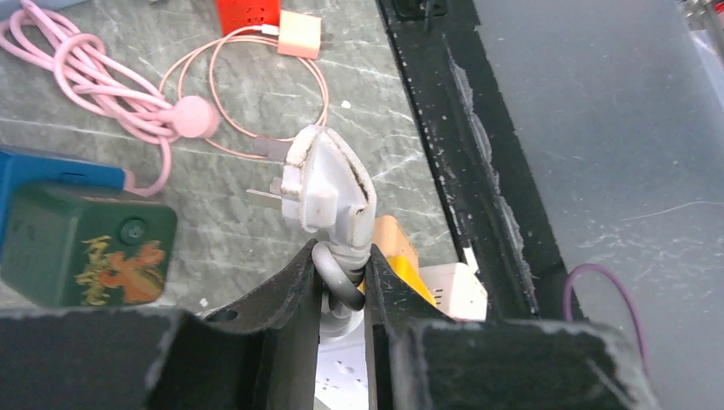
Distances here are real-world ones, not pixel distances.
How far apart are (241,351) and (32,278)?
18.9cm

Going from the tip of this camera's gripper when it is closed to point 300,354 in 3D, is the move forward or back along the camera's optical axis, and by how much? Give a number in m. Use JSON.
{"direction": "back", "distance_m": 0.072}

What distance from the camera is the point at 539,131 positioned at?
45.5 cm

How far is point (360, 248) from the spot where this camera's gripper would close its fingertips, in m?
0.035

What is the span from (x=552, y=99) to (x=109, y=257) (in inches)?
19.70

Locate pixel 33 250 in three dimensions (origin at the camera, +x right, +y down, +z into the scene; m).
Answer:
(-0.155, 0.020, 0.172)

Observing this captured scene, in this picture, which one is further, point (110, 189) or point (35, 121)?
point (35, 121)

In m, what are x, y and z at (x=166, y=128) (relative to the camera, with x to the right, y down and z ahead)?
(-0.181, -0.074, 0.342)

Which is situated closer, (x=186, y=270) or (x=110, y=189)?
(x=110, y=189)

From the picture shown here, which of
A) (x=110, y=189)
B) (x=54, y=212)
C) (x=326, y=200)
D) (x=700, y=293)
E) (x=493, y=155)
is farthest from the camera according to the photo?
(x=700, y=293)

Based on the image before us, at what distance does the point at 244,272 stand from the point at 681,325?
0.521 meters

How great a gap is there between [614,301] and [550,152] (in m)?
0.191

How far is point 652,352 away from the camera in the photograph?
430 millimetres

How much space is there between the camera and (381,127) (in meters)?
0.407

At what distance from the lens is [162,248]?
0.662 feet

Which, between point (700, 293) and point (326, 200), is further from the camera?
point (700, 293)

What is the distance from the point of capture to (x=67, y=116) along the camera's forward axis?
0.332m

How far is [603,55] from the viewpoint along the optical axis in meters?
0.514

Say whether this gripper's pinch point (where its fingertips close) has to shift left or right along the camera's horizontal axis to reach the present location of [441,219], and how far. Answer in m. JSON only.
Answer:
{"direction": "right", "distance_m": 0.094}

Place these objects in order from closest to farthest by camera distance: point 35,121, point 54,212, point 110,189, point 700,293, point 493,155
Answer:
point 54,212 → point 110,189 → point 35,121 → point 493,155 → point 700,293

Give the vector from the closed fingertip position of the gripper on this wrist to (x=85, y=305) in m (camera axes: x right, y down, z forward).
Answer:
(-0.125, 0.029, 0.024)

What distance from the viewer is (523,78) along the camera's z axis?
0.468m

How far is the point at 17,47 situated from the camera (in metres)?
0.333

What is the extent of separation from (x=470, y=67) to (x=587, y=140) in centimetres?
18.3

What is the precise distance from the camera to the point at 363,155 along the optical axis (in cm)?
39.5

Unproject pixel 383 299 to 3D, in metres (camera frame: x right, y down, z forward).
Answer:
(0.005, 0.022, 0.088)

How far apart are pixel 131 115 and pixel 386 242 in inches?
10.18
